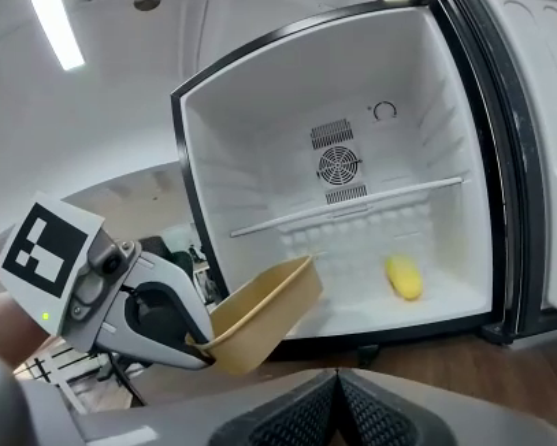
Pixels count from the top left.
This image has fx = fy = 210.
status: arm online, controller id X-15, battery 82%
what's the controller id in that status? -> It's X-15.
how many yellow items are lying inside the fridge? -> There is one yellow item in the fridge.
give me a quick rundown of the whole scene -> A small white fridge with a black edge stands open, with a yellow object lying on its bottom. A gripper with a black and white marker on it is holding a tan open container in front of the fridge. The black fingertips of the camera's own gripper show at the bottom edge, and there's a bright ceiling light at the upper left.
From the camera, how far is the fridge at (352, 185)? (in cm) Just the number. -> 43.3
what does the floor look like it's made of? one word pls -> Wood
